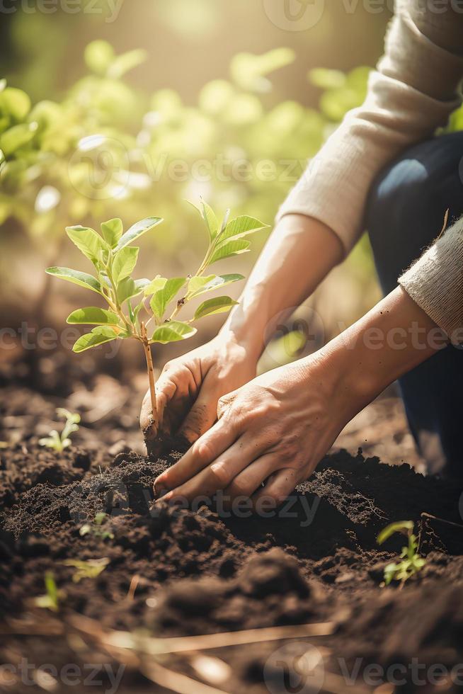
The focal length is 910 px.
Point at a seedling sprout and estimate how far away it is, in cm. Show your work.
Location: (406, 554)
Edges: (400, 520), (403, 585)
Apparent size = √((403 - 400)² + (585 - 520)²) = 65 px
Physical size ≈ 5.5 cm
Depth = focal length · physical size / apparent size = 910 · 5.5 / 65 = 77.0 cm
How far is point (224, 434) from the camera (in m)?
0.831
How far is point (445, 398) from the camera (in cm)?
107.9
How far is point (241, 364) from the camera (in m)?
0.934
